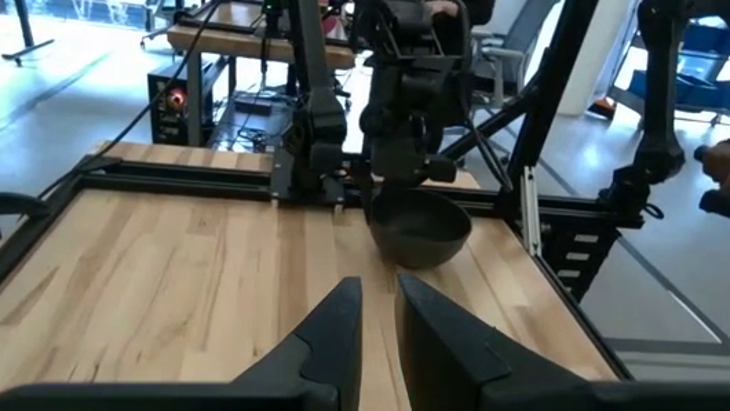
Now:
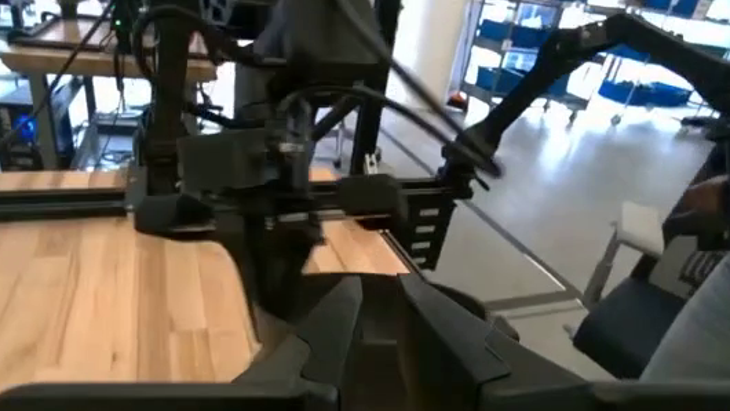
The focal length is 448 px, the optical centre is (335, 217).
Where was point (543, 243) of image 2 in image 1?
[695, 282]
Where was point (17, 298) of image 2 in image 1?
[171, 273]
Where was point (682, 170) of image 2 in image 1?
out of view
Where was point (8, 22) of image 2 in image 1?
[172, 3]
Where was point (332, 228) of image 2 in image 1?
[475, 239]
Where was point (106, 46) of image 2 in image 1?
[256, 28]
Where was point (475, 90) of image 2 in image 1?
[625, 96]
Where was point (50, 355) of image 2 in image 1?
[198, 336]
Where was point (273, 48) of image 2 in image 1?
moved
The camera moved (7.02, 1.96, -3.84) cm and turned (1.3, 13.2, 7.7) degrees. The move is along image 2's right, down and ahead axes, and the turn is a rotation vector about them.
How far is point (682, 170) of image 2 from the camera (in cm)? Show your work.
Match in image 1: out of view, so can't triangulate
Depth by eye: about 454.6 cm
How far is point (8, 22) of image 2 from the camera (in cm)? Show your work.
Match in image 1: (172, 3)
Lens distortion: small
Corrected for the turn = (172, 3) rotated by (-1.3, -13.2, -7.7) degrees = (13, 22)
Parallax in x = 13 - 8 = 5 px, too small to triangulate
Depth by eye: about 393.1 cm
